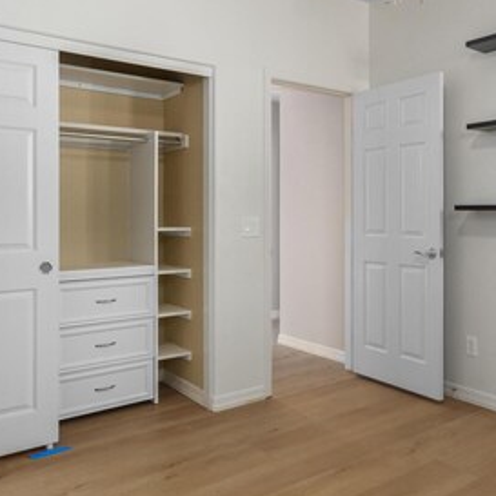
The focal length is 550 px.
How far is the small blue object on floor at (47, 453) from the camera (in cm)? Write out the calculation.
Edge pixels: (28, 457), (71, 447)
Physical size ≈ 22.0 cm
Size in the image = √((71 - 28)² + (457 - 447)²) = 44 px
Depth = focal length × physical size / size in the image = 550 × 22.0 / 44 = 275.0 cm
